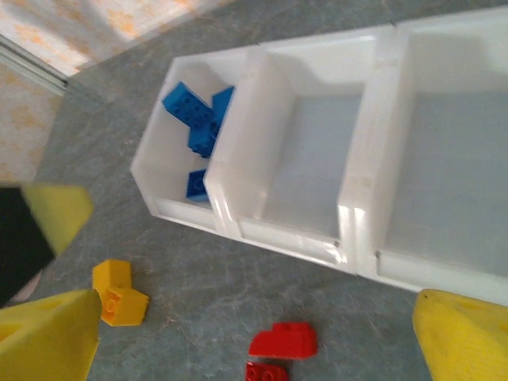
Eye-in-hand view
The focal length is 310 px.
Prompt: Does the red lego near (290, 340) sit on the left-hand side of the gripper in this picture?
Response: No.

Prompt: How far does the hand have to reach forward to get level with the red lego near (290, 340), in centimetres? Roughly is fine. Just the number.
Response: 9

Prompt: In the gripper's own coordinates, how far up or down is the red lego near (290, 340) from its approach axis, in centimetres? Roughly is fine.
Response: 14 down

